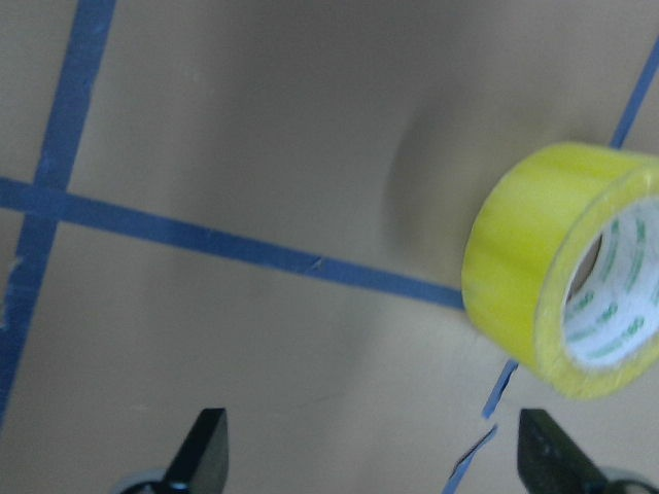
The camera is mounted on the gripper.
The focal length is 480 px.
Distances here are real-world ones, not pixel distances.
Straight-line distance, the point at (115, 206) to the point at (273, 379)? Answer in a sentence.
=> Between the point at (115, 206) and the point at (273, 379), the distance is 10.1 centimeters.
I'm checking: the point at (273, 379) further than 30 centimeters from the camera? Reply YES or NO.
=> NO
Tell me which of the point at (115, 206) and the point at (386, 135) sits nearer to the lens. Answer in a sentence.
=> From the camera's viewpoint, the closer of the point at (115, 206) and the point at (386, 135) is the point at (115, 206).
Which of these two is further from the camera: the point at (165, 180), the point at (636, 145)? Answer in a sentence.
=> Comparing the point at (165, 180) with the point at (636, 145), the object at greater depth is the point at (636, 145).
